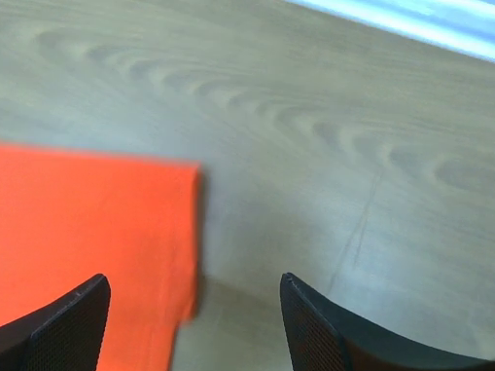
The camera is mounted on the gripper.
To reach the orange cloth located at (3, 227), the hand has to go left.
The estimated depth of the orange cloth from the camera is twenty-three centimetres.
